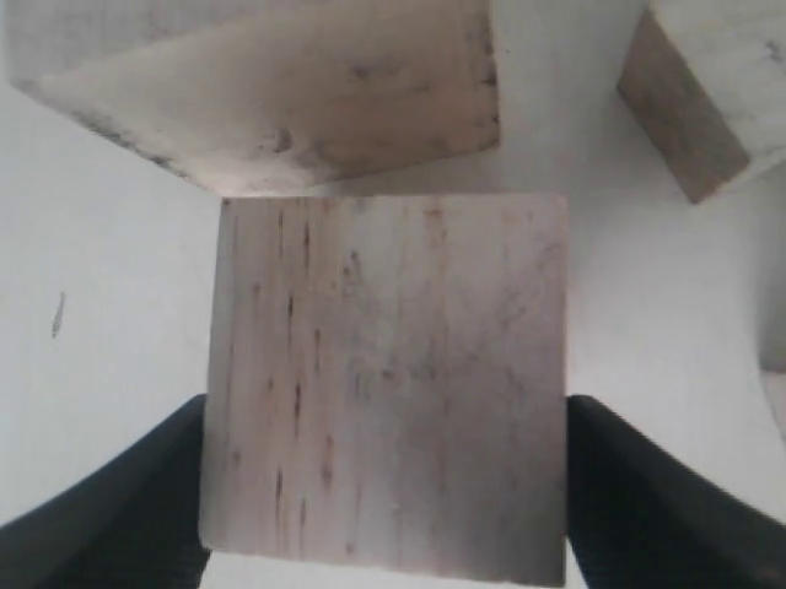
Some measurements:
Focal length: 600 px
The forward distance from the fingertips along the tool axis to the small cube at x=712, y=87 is 0.014 m.
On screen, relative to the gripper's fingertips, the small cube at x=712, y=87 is higher.
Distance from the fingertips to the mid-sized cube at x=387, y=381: 0.031 m.
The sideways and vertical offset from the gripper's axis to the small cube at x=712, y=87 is 0.057 m to the right and 0.066 m up.
